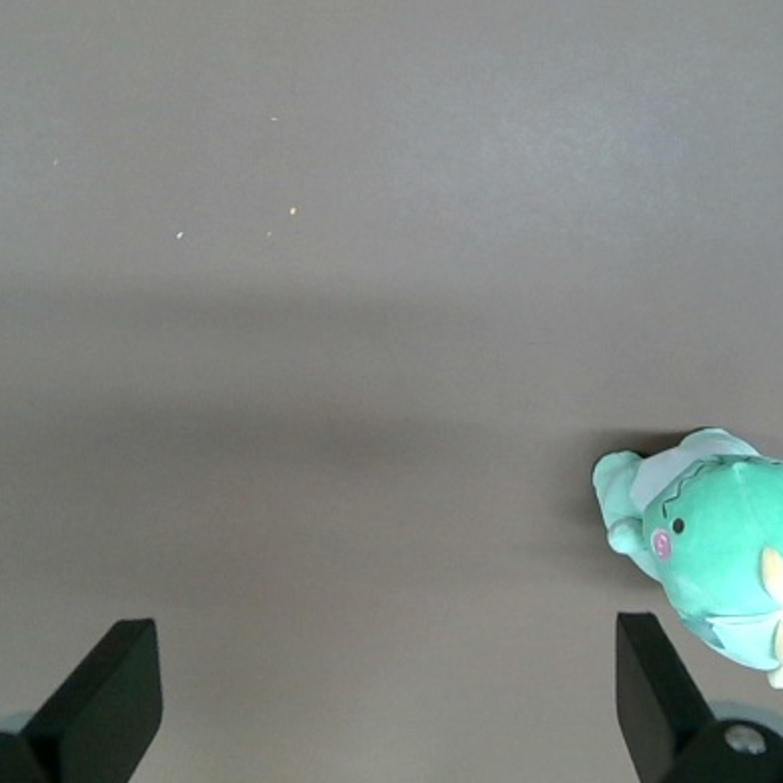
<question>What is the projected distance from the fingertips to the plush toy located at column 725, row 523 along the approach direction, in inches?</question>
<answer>Around 8.8in.</answer>
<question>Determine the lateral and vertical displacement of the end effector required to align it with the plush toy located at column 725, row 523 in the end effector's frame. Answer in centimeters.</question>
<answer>Right 15.9cm, down 5.7cm.</answer>
